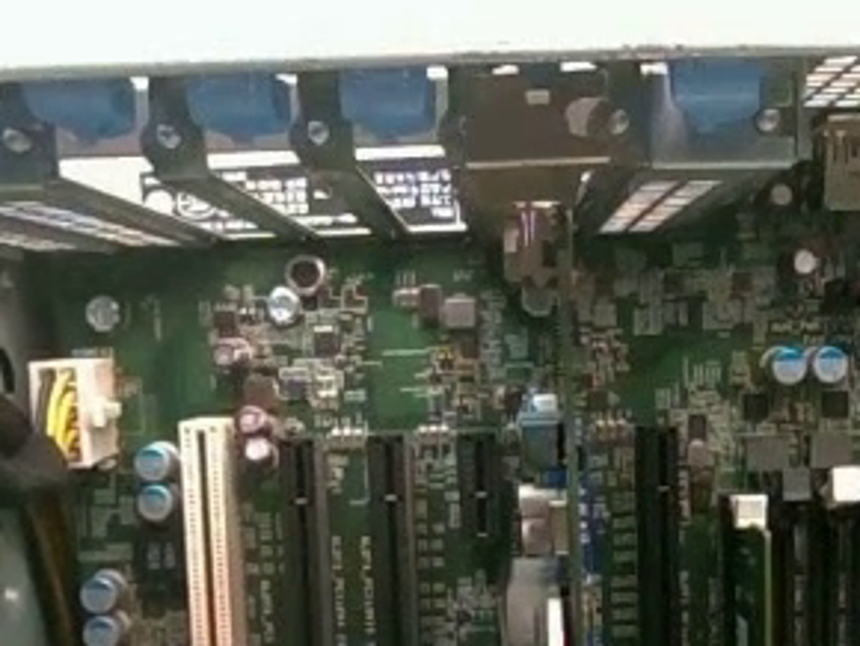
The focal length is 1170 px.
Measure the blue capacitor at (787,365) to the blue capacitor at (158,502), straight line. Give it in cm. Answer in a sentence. The blue capacitor at (158,502) lies at a distance from the blue capacitor at (787,365) of about 14.6 cm.
